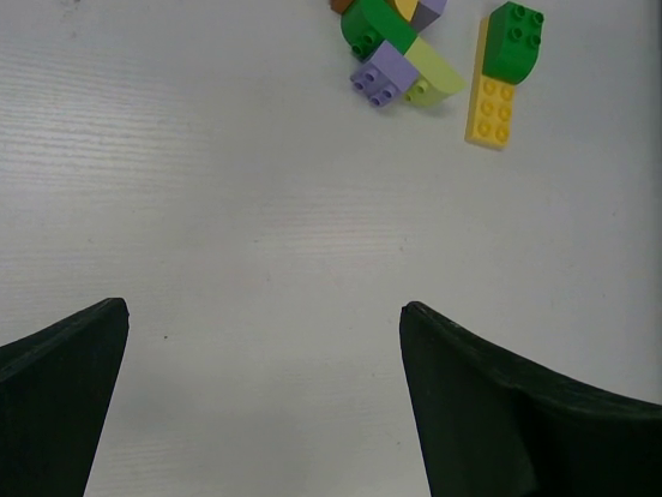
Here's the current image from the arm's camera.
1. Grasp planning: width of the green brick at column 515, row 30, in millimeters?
Just about 35 millimeters.
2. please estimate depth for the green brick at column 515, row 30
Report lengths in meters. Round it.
That's 0.33 meters.
